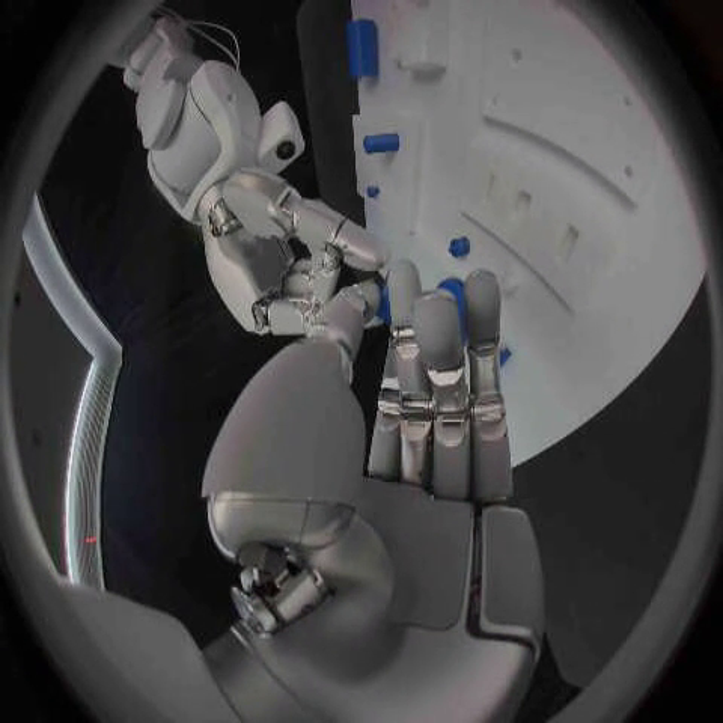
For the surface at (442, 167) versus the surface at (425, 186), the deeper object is the surface at (425, 186).
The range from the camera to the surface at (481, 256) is 15.1 cm.
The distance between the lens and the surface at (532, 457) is 16.6 cm.
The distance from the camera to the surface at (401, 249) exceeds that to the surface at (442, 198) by 9.7 cm.
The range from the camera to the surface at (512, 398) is 17.0 cm.
